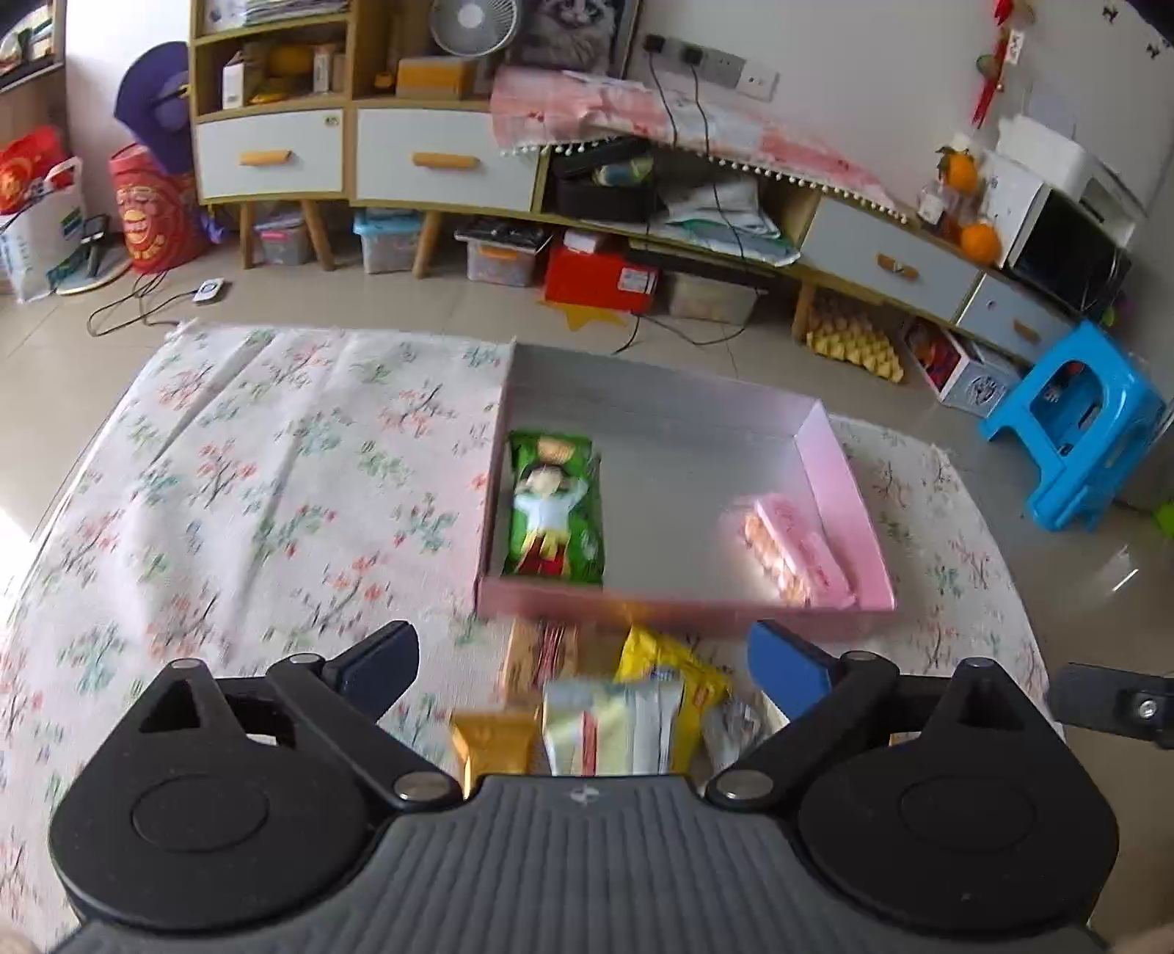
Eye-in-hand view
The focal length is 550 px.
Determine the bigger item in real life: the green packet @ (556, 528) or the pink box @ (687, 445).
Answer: The pink box.
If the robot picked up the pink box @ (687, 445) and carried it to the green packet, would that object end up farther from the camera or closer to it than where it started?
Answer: Closer.
